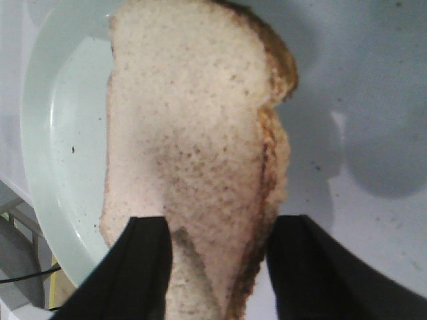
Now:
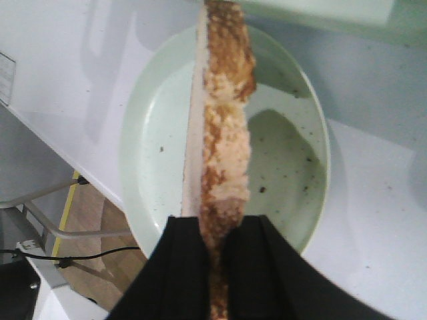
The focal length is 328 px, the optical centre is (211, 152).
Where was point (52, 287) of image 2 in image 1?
[11, 309]
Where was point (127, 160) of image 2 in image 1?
[38, 167]
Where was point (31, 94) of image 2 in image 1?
out of view
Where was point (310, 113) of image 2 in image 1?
hidden
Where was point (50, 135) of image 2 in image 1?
out of view
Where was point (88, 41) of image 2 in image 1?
out of view
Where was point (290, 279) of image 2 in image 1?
on the gripper
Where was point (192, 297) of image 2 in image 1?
on the gripper
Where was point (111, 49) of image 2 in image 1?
[9, 36]
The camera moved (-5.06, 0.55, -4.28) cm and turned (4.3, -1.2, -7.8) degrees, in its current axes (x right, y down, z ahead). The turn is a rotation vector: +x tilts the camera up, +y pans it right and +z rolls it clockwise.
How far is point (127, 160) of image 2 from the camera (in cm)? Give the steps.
Same point in image 1: (38, 167)
Lens distortion: small
With the camera's turn undone = (38, 167) rotated by (-4.3, 1.2, 7.8) degrees = (44, 168)
Shift in x = 44 - 127 = -83 px
Pixels from centre = 44 - 211 = -167 px
Depth = (focal length * move right - pixels from centre * move ahead) / shift = (328 * (-5.06) - (-167) * (-4.28)) / (-83) = (-1659.68 - 714.76) / (-83) = -2374.44 / (-83) = 28.6 cm
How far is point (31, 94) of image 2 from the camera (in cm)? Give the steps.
Same point in image 1: out of view, so can't triangulate
Depth by eye ~ 45.6 cm
